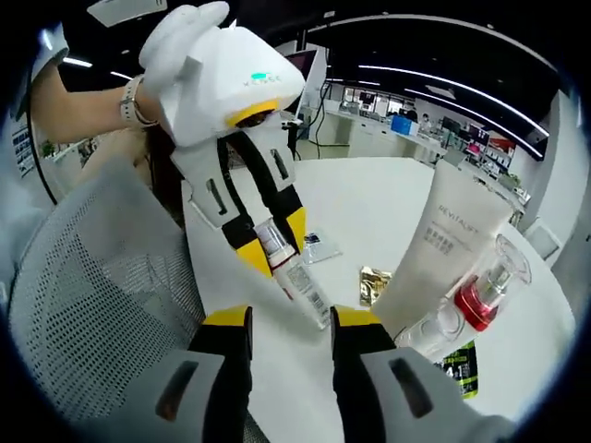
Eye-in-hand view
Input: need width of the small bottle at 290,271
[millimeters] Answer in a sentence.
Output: The physical width of the small bottle at 290,271 comes out to 29mm.
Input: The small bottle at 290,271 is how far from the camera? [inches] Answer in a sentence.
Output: The distance from the camera to the small bottle at 290,271 is 6.6in.
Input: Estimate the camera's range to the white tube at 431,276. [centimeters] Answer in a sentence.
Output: The estimated depth of the white tube at 431,276 from the camera is 10.5cm.
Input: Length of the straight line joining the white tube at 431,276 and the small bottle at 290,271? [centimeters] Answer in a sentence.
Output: Measured in 3D, the distance from the white tube at 431,276 to the small bottle at 290,271 is 11.6cm.
